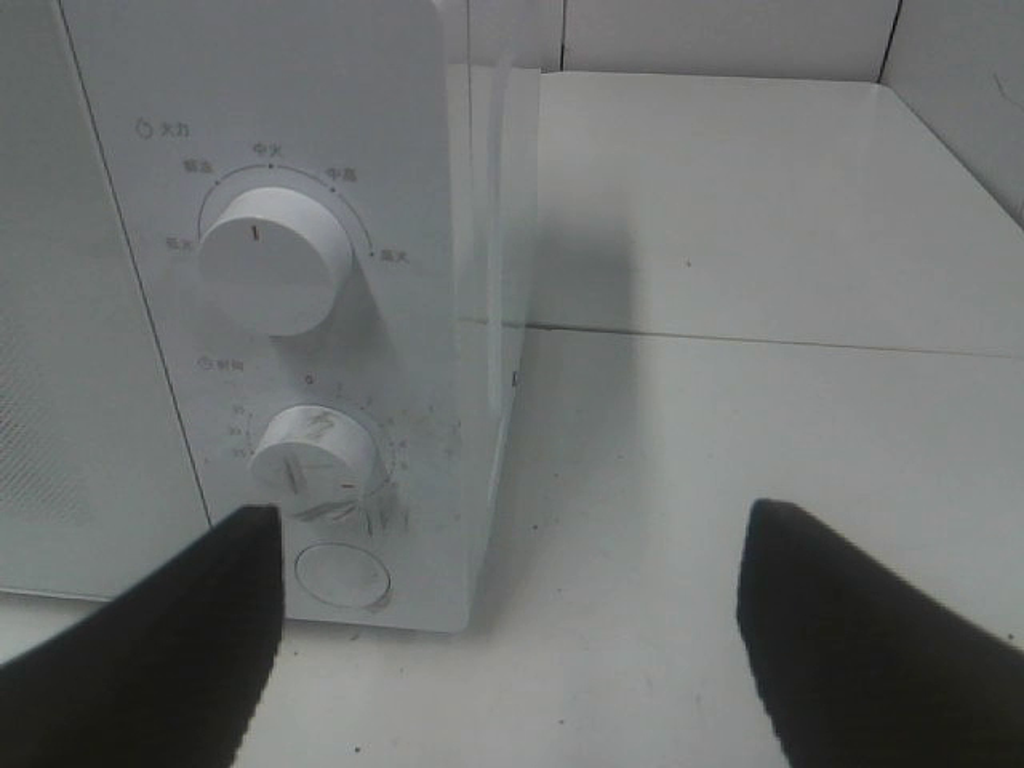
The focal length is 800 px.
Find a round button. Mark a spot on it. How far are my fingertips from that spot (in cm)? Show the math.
Where the fingertips would meet: at (513, 560), depth ≈ 12.0 cm
Round button: at (340, 575), depth ≈ 29.6 cm
Ahead = object depth - fingertip depth = 29.6 - 12.0 = 17.6 cm
Right of the fingertips ≈ -6.4 cm
Down from the fingertips ≈ 5.1 cm
Total distance = √(ahead² + right² + down²) = √(17.6² + (-6.4)² + 5.1²) = 19.4 cm
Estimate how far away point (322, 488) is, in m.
0.25
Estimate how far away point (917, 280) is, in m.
0.59
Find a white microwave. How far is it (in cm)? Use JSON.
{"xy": [268, 204], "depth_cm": 20.5}
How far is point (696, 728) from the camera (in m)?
0.30
